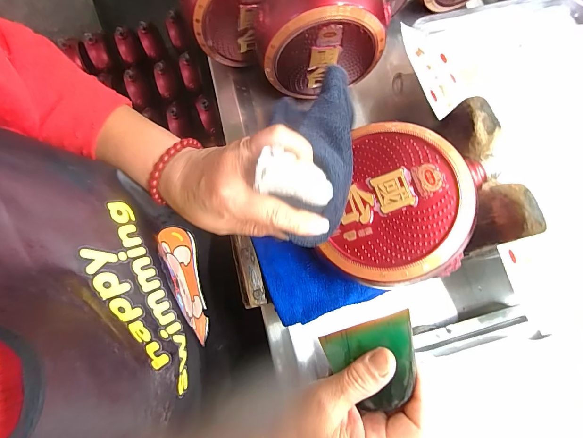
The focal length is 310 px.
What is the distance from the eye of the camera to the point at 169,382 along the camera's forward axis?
19.8 cm

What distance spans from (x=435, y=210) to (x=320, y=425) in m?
0.17

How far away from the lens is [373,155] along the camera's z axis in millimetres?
256

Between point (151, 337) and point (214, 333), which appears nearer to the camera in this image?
point (151, 337)

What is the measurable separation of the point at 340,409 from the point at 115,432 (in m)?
0.14

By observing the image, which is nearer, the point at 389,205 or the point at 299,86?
the point at 389,205

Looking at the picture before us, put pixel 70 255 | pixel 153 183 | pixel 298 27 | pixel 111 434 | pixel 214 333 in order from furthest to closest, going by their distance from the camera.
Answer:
pixel 214 333 > pixel 298 27 > pixel 153 183 > pixel 70 255 > pixel 111 434

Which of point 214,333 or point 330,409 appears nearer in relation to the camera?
point 330,409

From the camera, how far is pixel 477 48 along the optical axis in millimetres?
382

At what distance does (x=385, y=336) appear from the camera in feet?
0.73

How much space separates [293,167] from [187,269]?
0.627 feet

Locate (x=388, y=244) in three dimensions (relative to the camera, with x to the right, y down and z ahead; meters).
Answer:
(0.076, 0.020, 0.240)

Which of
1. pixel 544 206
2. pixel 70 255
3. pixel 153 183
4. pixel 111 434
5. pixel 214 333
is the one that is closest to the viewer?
pixel 111 434

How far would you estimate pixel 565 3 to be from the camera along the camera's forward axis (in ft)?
1.27

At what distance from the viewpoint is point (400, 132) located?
253 mm

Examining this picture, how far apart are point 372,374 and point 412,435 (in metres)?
0.04

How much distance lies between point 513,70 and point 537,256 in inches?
9.90

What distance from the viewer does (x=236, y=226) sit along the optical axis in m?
0.25

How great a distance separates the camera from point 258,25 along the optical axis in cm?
30.9

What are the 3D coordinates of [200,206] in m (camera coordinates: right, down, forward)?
(-0.070, -0.009, 0.235)

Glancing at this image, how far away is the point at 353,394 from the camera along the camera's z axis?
20.9cm

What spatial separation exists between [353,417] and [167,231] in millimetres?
233

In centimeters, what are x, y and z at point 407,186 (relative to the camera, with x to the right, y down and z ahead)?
(9.1, -2.6, 24.3)
